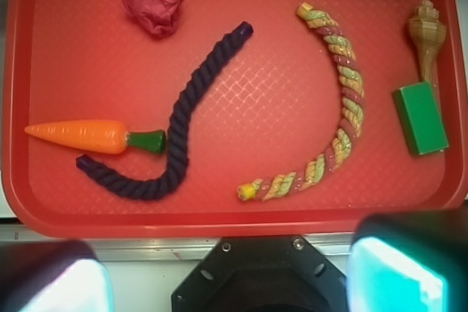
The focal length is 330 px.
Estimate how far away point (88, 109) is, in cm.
27.6
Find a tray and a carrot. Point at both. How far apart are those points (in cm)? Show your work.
Tray: at (20, 72), depth ≈ 27.0 cm
Carrot: at (94, 137), depth ≈ 26.3 cm
Offset across the image ≈ 8.8 cm
Depth offset = 27.0 - 26.3 = 0.7 cm
Straight-line distance = sqrt(offset across the image^2 + depth offset^2) = sqrt(8.8^2 + 0.7^2) = 8.8 cm
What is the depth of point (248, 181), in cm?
27.3
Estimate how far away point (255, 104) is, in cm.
27.8
